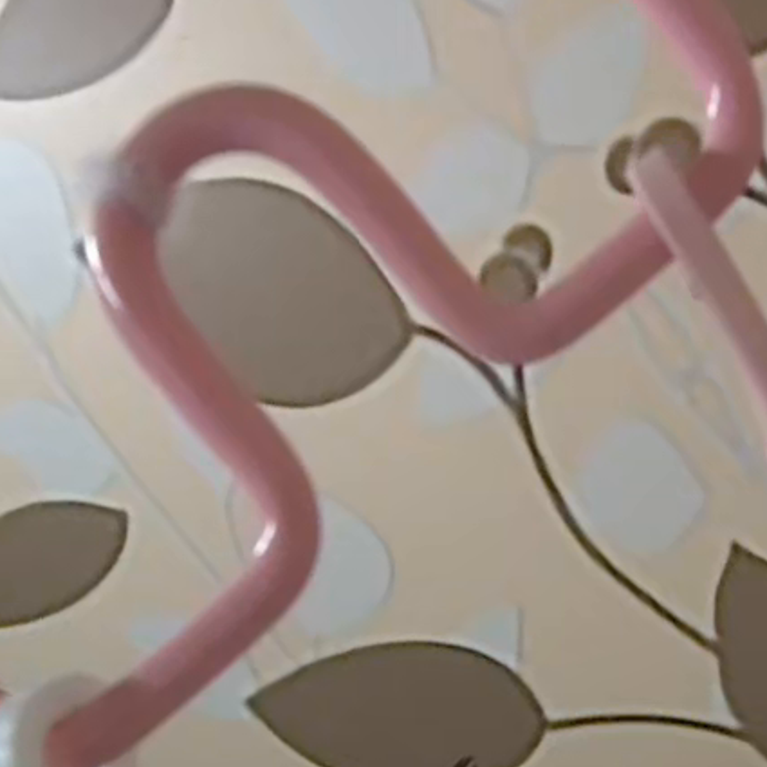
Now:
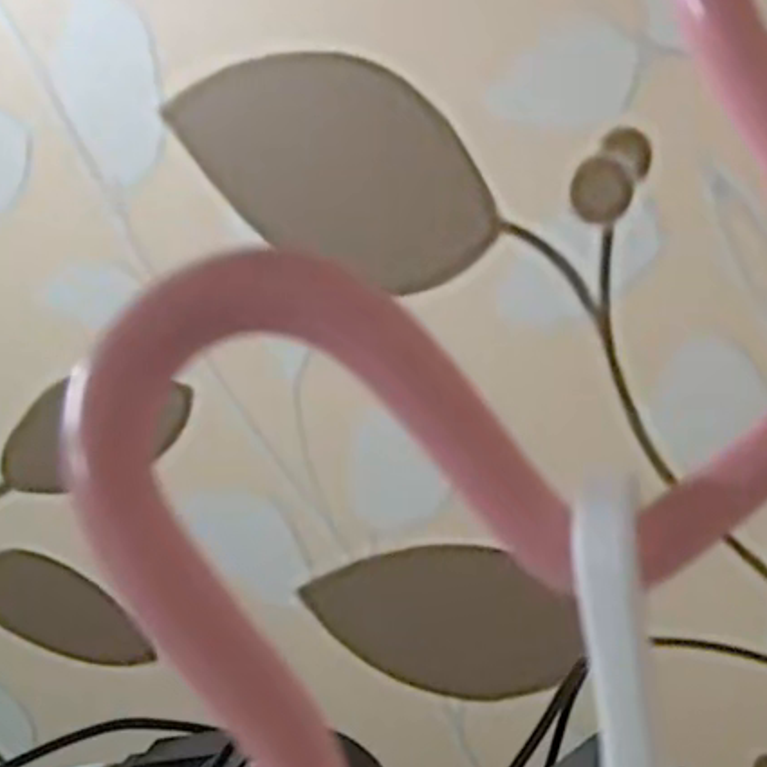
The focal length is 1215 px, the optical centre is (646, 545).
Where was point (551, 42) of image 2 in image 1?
[445, 150]
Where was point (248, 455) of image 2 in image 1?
[186, 574]
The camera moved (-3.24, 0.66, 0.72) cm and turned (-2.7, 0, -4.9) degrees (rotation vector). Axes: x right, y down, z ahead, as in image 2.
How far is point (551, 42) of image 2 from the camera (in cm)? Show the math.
Match in image 1: (445, 150)
Lens distortion: small, but non-square pixels can throw off triangulation
Depth by eye ≈ 51.9 cm
